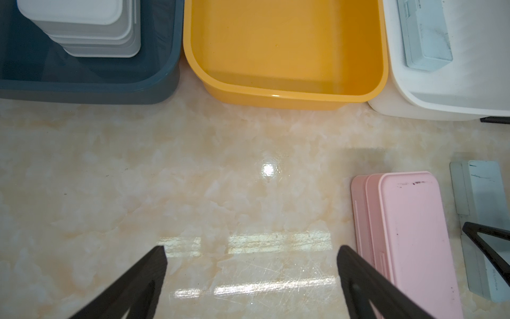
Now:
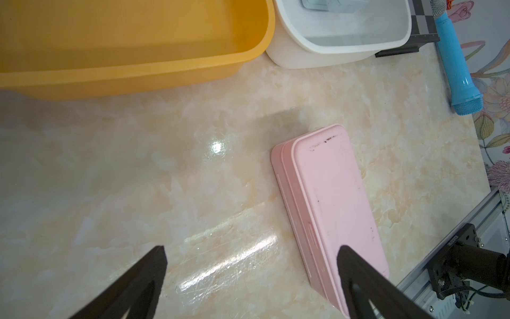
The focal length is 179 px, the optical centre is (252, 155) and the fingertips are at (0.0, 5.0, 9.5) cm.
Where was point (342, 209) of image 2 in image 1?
[421, 254]
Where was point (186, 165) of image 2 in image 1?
[284, 167]
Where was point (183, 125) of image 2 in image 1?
[288, 138]
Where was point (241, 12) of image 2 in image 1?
[355, 64]
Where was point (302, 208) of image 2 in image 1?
[377, 236]
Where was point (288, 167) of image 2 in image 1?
[371, 195]
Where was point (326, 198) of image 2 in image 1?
[407, 235]
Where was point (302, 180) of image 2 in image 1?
[385, 210]
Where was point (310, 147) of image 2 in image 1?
[397, 184]
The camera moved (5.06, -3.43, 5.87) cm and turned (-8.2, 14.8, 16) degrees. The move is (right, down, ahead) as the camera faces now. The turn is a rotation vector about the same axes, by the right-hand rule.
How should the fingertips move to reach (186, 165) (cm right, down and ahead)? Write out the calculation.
Match in image 1: (284, 167)
Lens distortion: small
Without the rotation = (284, 167) rotated by (8.2, -14.8, -16) degrees = (236, 139)
Disparity in x = 236 − 186 = 50 px
Pixels from centre = 236 − 252 = -16 px
Depth = (focal length × move right − pixels from centre × move ahead) ÷ disparity = (179 × 5.06 − (-16) × 5.87) ÷ 50 = (905.74 − (-93.92)) ÷ 50 = 999.66 ÷ 50 = 20.0 cm
Right of the camera = (x − centre x) × depth ÷ focal length = (186 − 252) × 20.0 ÷ 179 = -7.4 cm
Down from the camera = (y − centre y) × depth ÷ focal length = (165 − 155) × 20.0 ÷ 179 = 1.1 cm
From the fingertips = (right, down, depth) − fingertips = (-7.4, 1.1, 20.0) − (0.0, 5.0, 9.5) = (-7.4, -3.9, 10.5) cm
If I closed now, would that point be between the fingertips? no
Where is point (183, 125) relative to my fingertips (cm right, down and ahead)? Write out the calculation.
Match in image 1: (288, 138)
Lens distortion: small
Without the rotation = (288, 138) rotated by (8.2, -14.8, -16) degrees = (232, 109)
Disparity in x = 232 − 183 = 49 px
Pixels from centre = 232 − 252 = -20 px
Depth = (focal length × move right − pixels from centre × move ahead) ÷ disparity = (179 × 5.06 − (-20) × 5.87) ÷ 49 = (905.74 − (-117.4)) ÷ 49 = 1023.14 ÷ 49 = 20.9 cm
Right of the camera ≈ -8.1 cm
Down from the camera ≈ -3.2 cm
From the fingertips = (right, down, depth) − fingertips = (-8.1, -3.2, 20.9) − (0.0, 5.0, 9.5) = (-8.1, -8.2, 11.4) cm
If I closed now, would that point be between the fingertips? no
